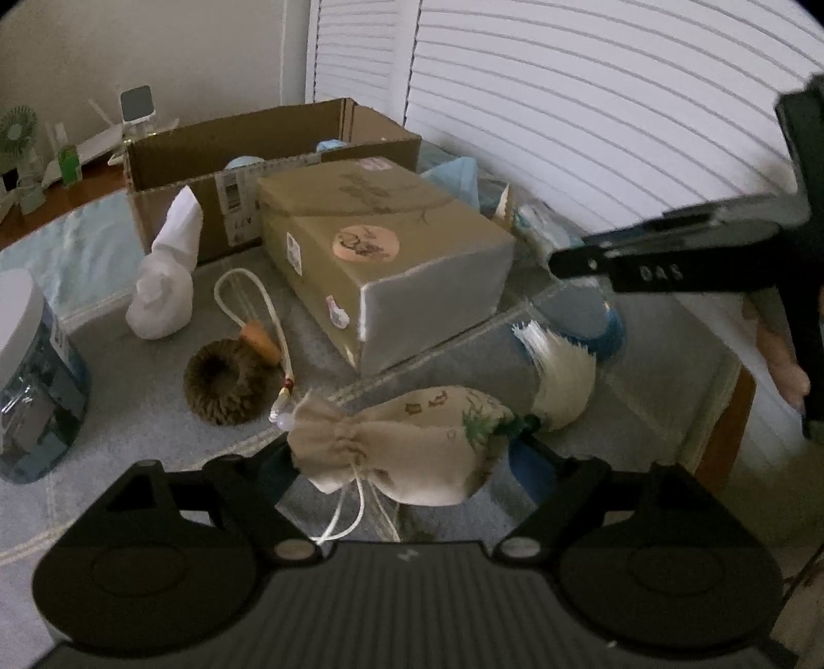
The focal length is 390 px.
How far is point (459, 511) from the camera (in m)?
0.150
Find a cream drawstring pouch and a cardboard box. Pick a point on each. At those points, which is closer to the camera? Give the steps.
Cream drawstring pouch: pixel (427, 446), depth: about 12.6 cm
Cardboard box: pixel (396, 268), depth: about 15.7 cm
Comparison: 12.6 < 15.7
Closer: cream drawstring pouch
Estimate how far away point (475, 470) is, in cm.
12.6
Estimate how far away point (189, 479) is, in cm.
8.3
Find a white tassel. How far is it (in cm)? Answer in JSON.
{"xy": [565, 365], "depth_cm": 19.8}
